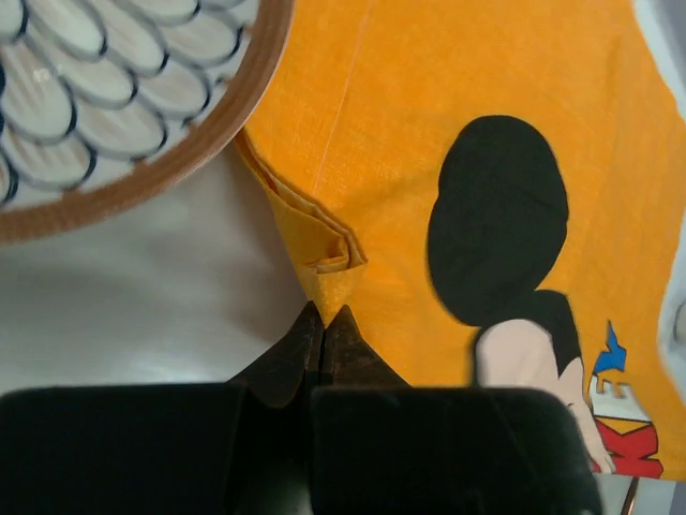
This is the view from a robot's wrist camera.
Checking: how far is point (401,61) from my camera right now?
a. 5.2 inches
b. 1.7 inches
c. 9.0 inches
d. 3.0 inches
c
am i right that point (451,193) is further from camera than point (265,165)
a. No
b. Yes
b
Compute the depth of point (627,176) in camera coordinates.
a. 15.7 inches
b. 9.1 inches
a
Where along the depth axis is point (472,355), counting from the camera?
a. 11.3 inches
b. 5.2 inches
a
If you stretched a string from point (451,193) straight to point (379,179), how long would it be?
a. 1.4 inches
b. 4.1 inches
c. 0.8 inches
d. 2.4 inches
d
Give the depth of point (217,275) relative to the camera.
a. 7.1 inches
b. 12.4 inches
a
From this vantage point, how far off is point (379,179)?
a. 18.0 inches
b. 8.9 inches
b
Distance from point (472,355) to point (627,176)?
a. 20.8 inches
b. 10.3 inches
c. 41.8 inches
b
